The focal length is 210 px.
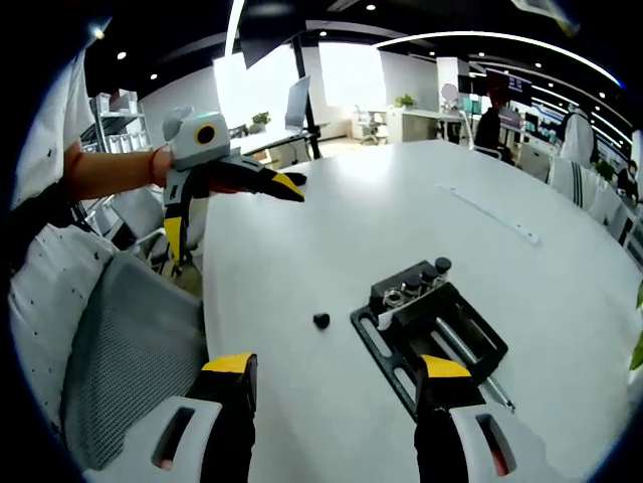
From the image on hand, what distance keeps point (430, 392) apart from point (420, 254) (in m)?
0.249

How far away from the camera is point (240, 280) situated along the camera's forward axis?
1.035 ft

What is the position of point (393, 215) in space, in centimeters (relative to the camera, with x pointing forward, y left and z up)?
(39.9, -11.9, 8.3)

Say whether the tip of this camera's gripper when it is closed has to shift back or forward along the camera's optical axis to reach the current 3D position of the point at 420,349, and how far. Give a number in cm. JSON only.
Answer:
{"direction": "forward", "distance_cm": 5.1}

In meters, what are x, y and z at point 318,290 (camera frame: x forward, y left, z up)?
(0.284, 0.018, -0.043)

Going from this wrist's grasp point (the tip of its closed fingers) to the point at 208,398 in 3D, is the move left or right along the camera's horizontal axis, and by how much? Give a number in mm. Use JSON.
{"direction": "left", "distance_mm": 69}

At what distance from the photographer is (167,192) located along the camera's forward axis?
0.174m

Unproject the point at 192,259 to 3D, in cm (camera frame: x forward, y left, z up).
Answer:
(132.7, 102.4, -0.6)

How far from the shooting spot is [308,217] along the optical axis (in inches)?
16.90

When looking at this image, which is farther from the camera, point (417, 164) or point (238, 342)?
point (417, 164)

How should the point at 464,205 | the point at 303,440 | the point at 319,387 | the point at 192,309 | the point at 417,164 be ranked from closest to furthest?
the point at 303,440 < the point at 319,387 < the point at 192,309 < the point at 464,205 < the point at 417,164

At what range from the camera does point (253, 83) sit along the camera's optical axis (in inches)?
109.86

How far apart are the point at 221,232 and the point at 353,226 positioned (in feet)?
0.959

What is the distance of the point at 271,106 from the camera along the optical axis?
3.224 meters

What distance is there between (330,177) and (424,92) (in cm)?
612.3

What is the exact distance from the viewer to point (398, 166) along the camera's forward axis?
61.5 centimetres

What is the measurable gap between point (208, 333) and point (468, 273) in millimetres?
379

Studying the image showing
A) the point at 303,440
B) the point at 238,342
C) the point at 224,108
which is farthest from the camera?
the point at 224,108

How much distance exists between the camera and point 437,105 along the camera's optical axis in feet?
14.556

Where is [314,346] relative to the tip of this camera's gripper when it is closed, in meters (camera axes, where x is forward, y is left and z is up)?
(0.097, 0.023, -0.036)

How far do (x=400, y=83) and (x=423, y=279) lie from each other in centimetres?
597.8

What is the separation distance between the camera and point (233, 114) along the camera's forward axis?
9.901ft

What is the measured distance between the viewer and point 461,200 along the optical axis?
425 mm

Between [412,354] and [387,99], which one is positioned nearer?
[412,354]

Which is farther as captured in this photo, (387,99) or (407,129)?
(387,99)

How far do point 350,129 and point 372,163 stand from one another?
458.6 cm

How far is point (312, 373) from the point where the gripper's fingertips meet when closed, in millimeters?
96
